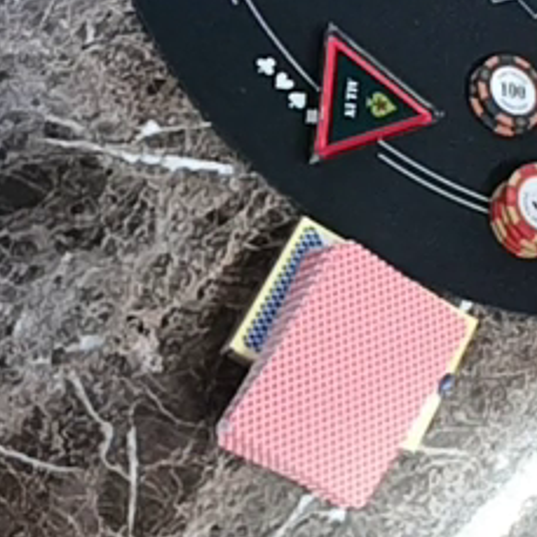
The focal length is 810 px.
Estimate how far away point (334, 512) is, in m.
0.319
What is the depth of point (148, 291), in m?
0.340
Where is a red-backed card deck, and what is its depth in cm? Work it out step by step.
Location: (359, 350)
Endpoints: (295, 480), (399, 275)
Size in the image = √((399 − 295)² + (480 − 275)²) = 230 px
True size ≈ 9.1 cm
Distance from the camera = focal length × true size / size in the image = 810 × 9.1 / 230 = 32.0 cm
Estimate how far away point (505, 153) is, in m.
0.377
